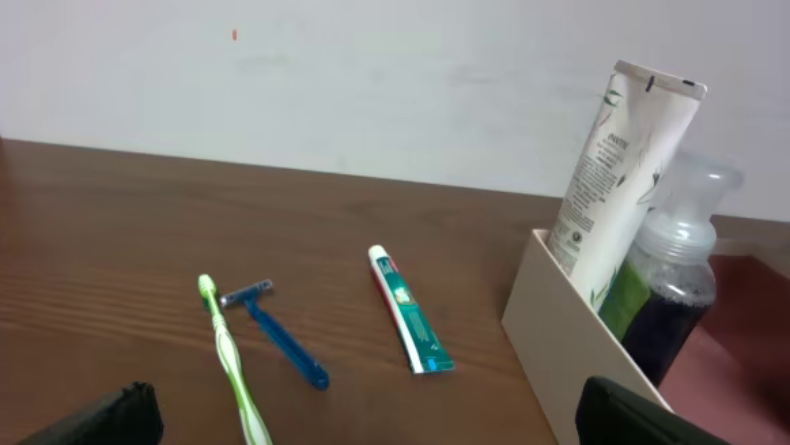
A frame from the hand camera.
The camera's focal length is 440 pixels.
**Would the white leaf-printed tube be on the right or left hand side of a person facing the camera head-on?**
Left.

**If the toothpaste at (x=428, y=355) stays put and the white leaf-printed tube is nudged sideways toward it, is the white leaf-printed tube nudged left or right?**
Left.

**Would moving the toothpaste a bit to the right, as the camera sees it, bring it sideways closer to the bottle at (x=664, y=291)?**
Yes.

